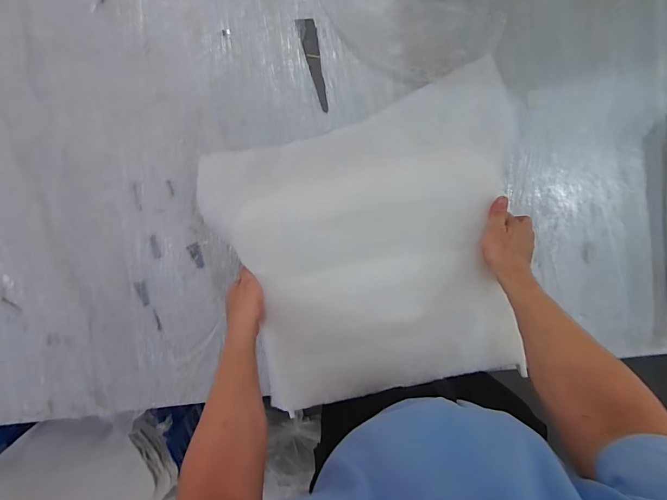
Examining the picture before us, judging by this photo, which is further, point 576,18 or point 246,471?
point 576,18

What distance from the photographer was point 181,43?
1.994 feet

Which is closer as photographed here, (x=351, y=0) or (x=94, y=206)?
(x=351, y=0)

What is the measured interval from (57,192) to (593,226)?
1.010 m

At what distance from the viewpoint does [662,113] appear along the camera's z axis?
23.69 inches

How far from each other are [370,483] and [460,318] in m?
0.360

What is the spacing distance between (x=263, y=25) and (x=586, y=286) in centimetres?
76.5

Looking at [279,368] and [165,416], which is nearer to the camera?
[279,368]

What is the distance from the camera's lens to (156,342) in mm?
704

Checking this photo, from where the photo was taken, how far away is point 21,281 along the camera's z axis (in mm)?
691

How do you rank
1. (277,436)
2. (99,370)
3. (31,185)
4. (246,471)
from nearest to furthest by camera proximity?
(246,471) < (31,185) < (99,370) < (277,436)

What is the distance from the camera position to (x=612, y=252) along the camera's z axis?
0.653m

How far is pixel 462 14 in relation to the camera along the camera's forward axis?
0.575 metres

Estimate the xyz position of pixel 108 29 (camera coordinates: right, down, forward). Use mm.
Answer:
(-393, -385, 599)

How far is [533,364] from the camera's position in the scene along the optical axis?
0.451 m

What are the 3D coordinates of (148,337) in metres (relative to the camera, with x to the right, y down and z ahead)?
(-0.379, 0.179, 0.702)

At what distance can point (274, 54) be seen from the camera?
60.4 cm

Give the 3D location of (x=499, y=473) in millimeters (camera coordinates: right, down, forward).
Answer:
(138, 186, 285)

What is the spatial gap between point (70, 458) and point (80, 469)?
0.050 meters

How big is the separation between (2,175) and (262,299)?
21.50 inches

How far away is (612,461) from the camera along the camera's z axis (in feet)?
0.977

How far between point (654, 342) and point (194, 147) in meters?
0.963

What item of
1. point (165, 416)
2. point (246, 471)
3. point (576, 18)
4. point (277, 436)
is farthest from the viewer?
point (277, 436)
